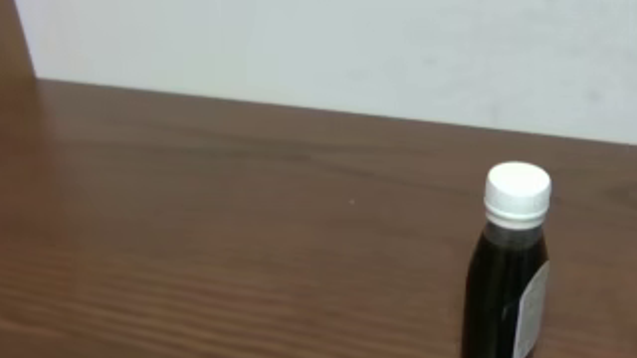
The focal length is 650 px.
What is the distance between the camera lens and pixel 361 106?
2.139 ft

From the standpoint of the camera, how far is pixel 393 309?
1.257ft

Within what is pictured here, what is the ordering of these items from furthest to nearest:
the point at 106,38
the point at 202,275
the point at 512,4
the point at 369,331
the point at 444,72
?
the point at 106,38
the point at 444,72
the point at 512,4
the point at 202,275
the point at 369,331

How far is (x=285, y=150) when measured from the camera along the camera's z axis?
0.589 m

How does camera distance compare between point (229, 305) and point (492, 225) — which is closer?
point (492, 225)

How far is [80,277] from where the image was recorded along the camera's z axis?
43.5 cm

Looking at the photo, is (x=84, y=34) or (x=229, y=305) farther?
(x=84, y=34)

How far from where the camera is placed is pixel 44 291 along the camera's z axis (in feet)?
1.392

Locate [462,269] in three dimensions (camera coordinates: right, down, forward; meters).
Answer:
(0.094, 0.059, 0.413)

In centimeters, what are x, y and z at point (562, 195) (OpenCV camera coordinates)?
(19.3, 1.3, 49.0)

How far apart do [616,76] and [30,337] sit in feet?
1.586

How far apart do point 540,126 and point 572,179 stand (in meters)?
0.094

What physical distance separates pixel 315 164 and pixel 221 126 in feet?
0.401

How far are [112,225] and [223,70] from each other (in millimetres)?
253

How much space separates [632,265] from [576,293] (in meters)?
0.055

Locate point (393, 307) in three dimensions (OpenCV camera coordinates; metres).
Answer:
(0.045, 0.077, 0.385)

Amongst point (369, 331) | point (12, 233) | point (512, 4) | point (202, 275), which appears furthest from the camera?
point (512, 4)

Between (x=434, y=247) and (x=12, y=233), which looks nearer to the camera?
(x=434, y=247)

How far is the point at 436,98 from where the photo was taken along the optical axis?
61.8cm

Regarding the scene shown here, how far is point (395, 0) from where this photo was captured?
59.1 centimetres

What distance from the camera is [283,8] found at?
2.088 feet

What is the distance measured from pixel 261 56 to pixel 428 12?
0.177m

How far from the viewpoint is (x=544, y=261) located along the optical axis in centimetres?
29.9
